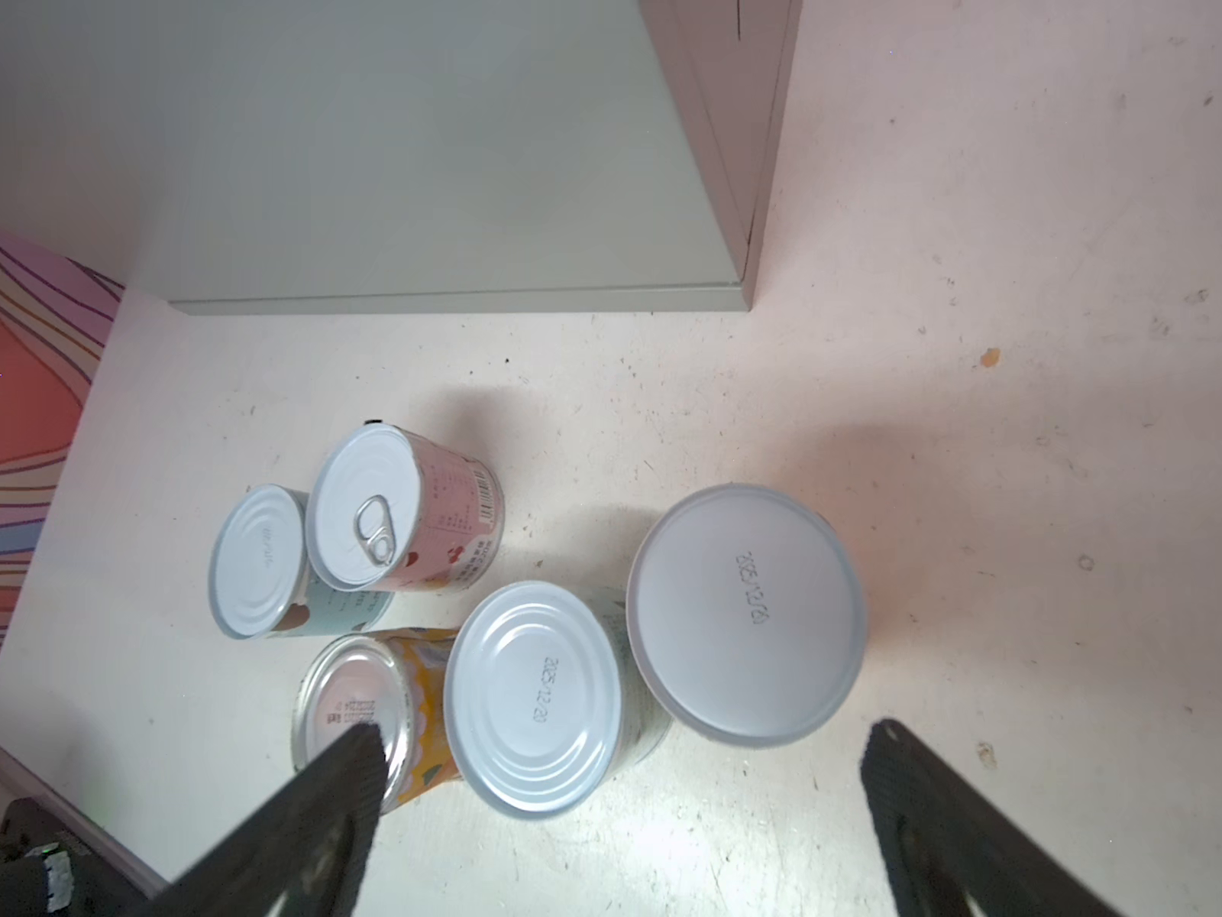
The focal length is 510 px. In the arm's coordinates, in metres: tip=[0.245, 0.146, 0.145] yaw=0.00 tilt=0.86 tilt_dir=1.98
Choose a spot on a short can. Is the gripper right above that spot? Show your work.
Short can: pixel (375, 679)
Where the gripper would land: (718, 699)
Offset right in the image ≈ -0.133 m
Offset up in the image ≈ 0.003 m
Image right, in the arm's axes = (cos(yaw), sin(yaw)) = (cos(0.00), sin(0.00)) = (1.000, 0.000)
Image up, in the arm's axes = (-sin(yaw), cos(yaw)) = (0.000, 1.000)
Move = offset right × image right + offset up × image up = -0.133 × (1.000, 0.000) + 0.003 × (0.000, 1.000) = (-0.133, 0.003) m
Target = tip + move = (0.245, 0.146) + (-0.133, 0.003) = (0.112, 0.149) m
Length of the move = √((-0.133)² + 0.003²) = 0.133 m
Lined up (within 0.02 m)? 0.133 ≥ 0.02, so no
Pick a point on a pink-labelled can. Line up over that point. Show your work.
Pink-labelled can: pixel (405, 507)
Where the gripper would land: (718, 699)
Offset right in the image ≈ -0.140 m
Offset up in the image ≈ 0.070 m
Image right, in the arm's axes = (cos(yaw), sin(yaw)) = (cos(0.00), sin(0.00)) = (1.000, 0.000)
Image up, in the arm's axes = (-sin(yaw), cos(yaw)) = (0.000, 1.000)
Move = offset right × image right + offset up × image up = -0.140 × (1.000, 0.000) + 0.070 × (0.000, 1.000) = (-0.140, 0.070) m
Target = tip + move = (0.245, 0.146) + (-0.140, 0.070) = (0.105, 0.216) m
Length of the move = √((-0.140)² + 0.070²) = 0.157 m
Lined up already (within 0.02 m)? 0.157 ≥ 0.02, so no
